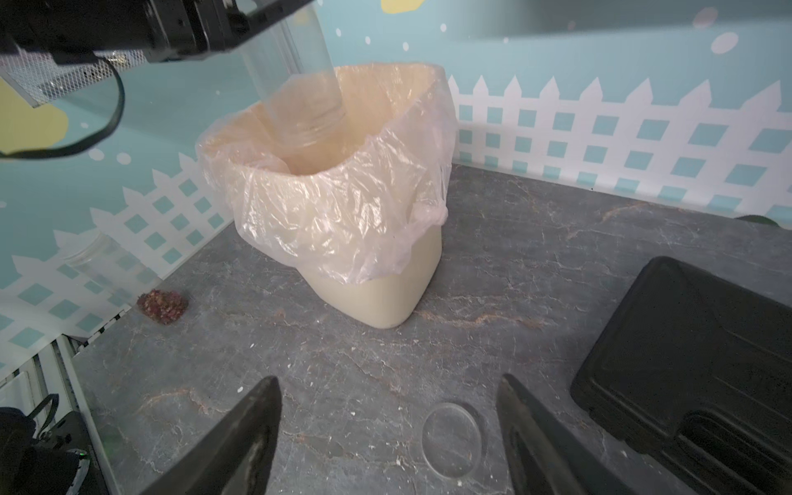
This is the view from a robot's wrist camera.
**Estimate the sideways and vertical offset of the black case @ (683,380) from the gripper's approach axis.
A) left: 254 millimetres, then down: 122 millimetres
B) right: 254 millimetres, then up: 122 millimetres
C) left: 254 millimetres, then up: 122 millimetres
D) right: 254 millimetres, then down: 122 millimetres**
D) right: 254 millimetres, then down: 122 millimetres

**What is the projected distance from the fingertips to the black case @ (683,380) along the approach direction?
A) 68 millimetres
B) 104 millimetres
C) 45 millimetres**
B) 104 millimetres

